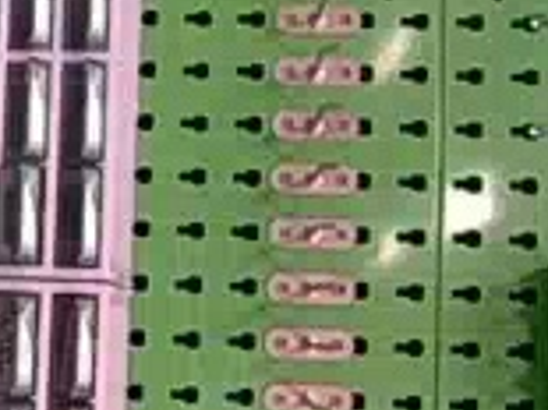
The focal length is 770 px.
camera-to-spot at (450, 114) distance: 733 millimetres
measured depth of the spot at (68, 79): 560 millimetres
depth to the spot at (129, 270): 663 millimetres
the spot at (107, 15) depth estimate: 558 millimetres
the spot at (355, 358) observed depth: 693 millimetres
